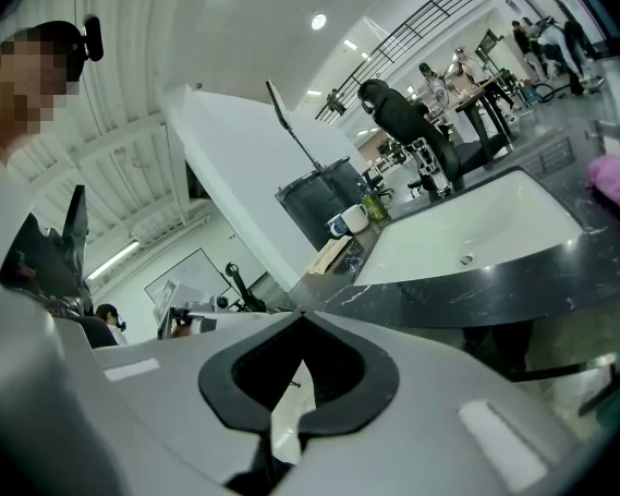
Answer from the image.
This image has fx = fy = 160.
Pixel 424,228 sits 15 inches from the camera.
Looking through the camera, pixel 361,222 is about 25 inches away.
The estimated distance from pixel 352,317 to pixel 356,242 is 13 inches.
